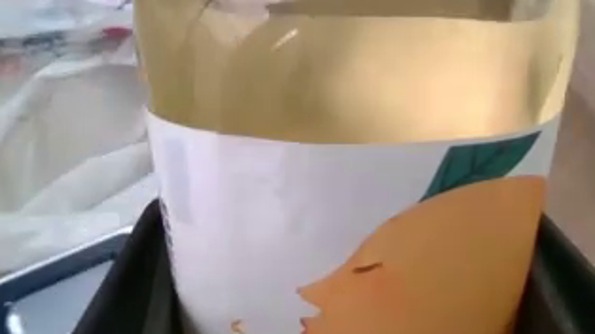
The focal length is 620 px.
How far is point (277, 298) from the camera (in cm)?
8.5
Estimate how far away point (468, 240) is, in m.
0.080
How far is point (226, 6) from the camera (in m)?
0.072
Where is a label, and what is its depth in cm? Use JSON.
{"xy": [353, 247], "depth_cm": 7.9}
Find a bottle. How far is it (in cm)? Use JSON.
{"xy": [357, 23], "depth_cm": 6.9}
